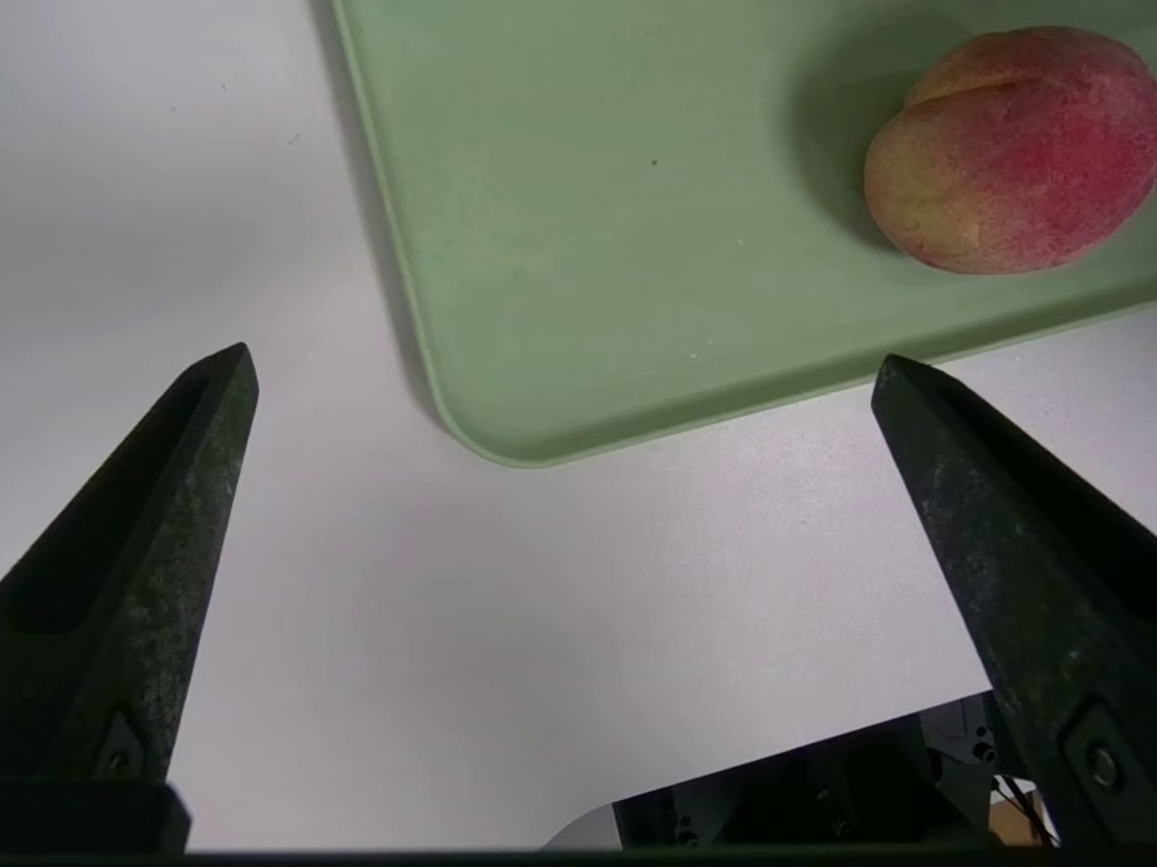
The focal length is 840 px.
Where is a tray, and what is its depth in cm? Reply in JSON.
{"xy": [630, 90], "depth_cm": 26.6}
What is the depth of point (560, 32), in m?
0.26
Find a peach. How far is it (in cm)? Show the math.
Position in the image: (1019, 152)
Opposite edges: (1016, 31), (1016, 271)
Span in pixels = 271 - 31 = 240 px
Actual span: about 6.6 cm
Distance from the camera = focal length * actual span / span in pixels = 840 * 6.6 / 240 = 23.1 cm
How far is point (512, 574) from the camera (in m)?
0.29
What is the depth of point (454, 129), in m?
0.26
